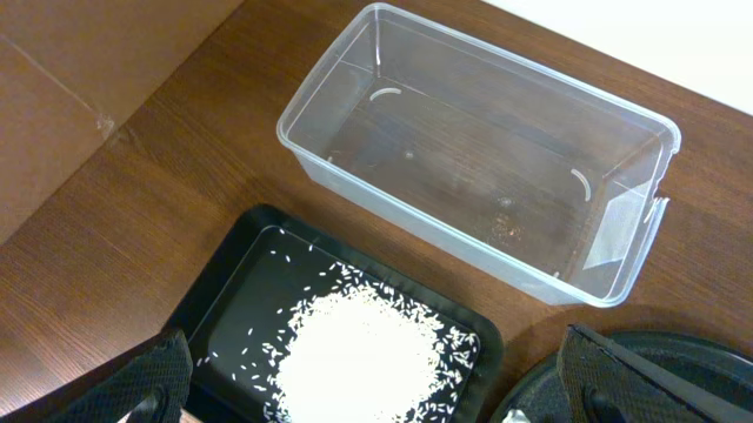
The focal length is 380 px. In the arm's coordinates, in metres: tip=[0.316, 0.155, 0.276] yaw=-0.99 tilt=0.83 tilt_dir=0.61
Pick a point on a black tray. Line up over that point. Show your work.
Black tray: pixel (250, 283)
Spot straight below the gripper: (383, 360)
Error right in the picture ~ -0.136 m
Error up in the picture ~ 0.071 m
Picture right, in the arm's axes = (cos(yaw), sin(yaw)) = (cos(-0.99), sin(-0.99)) = (0.549, -0.836)
Picture up, in the arm's axes = (-sin(yaw), cos(yaw)) = (0.836, 0.549)
Move = error right * picture right + error up * picture up = -0.136 * (0.549, -0.836) + 0.071 * (0.836, 0.549) = (-0.015, 0.153) m
Target = tip + move = (0.316, 0.155) + (-0.015, 0.153) = (0.301, 0.308) m
Distance to move = sqrt((-0.015)**2 + 0.153**2) = 0.154 m
Already lined up (within 0.02 m)? 0.154 >= 0.02, so no
